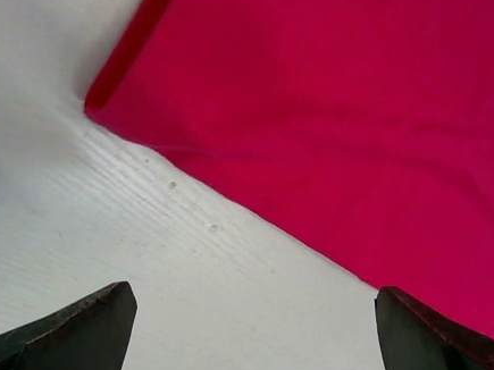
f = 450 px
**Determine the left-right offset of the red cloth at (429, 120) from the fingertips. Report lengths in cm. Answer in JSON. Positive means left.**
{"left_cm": -9.3}

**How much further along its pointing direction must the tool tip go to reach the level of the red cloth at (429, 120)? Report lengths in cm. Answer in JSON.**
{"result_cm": 12.6}

